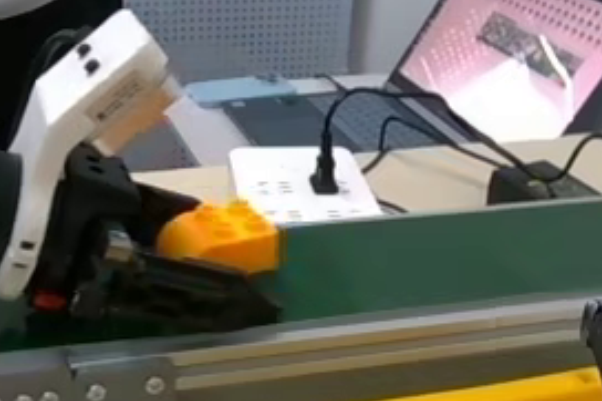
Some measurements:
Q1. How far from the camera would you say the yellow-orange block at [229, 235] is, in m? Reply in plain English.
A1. From the viewpoint of this photo, the yellow-orange block at [229, 235] is 0.357 metres away.

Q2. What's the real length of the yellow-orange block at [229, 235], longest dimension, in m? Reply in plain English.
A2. The estimated length of the yellow-orange block at [229, 235] is 0.047 metres.

